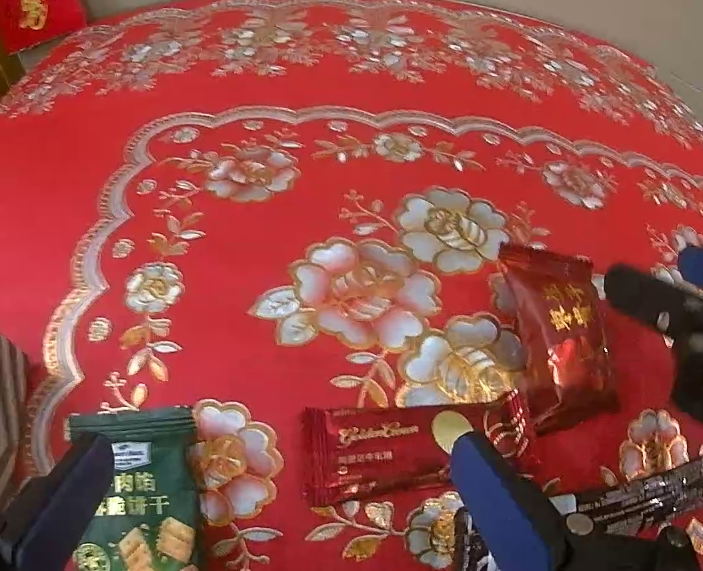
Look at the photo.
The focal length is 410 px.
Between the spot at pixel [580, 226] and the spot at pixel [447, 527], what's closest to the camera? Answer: spot at pixel [447, 527]
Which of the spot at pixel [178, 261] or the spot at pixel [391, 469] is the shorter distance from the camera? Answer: spot at pixel [391, 469]
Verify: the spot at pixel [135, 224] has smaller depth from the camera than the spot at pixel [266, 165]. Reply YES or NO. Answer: YES.
